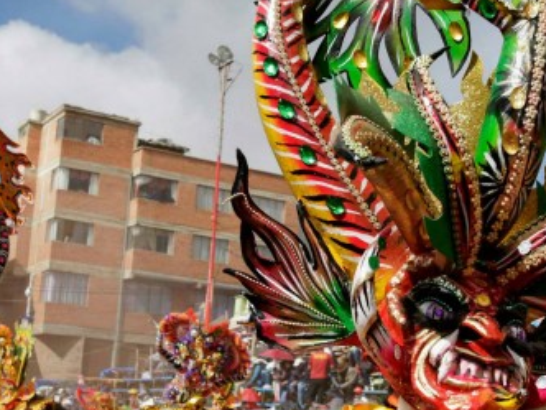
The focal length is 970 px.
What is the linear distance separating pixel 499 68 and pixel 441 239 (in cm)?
52

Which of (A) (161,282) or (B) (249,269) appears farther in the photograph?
(A) (161,282)

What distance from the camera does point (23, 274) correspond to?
1484 inches

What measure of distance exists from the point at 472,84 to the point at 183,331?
927cm

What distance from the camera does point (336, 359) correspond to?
57.4ft

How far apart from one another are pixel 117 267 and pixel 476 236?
36447 mm

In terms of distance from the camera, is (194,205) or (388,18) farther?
(194,205)

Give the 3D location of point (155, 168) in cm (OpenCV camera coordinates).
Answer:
(-457, -138, 3813)

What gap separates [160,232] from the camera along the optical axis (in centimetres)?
3794

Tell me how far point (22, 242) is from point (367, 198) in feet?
122

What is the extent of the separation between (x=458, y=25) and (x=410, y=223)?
3.22 feet

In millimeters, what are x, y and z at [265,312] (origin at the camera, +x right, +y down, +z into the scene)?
(-19, 282, 2539)

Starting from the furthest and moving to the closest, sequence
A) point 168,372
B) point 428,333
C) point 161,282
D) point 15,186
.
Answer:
point 161,282, point 168,372, point 15,186, point 428,333

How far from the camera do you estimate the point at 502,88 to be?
224 cm

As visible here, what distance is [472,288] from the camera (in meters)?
2.01

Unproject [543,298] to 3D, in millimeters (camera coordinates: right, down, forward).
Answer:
(608, 210, 2147)

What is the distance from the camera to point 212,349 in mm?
11320

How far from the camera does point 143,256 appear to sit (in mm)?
37546

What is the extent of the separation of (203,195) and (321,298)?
1437 inches

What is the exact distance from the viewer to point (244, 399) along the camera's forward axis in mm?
17577

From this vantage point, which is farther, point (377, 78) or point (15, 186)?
point (15, 186)

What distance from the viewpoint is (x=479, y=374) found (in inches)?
75.4

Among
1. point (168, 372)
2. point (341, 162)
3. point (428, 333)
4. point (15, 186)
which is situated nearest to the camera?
point (428, 333)
